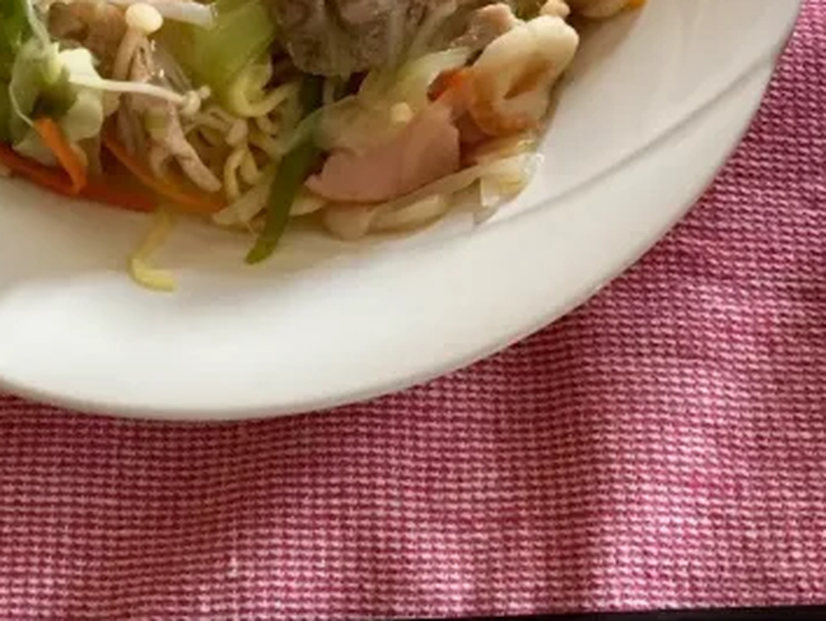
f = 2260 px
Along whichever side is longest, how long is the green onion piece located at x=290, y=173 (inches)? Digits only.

1.4

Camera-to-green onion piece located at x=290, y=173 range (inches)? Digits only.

16.7

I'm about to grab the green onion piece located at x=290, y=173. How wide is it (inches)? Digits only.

0.3

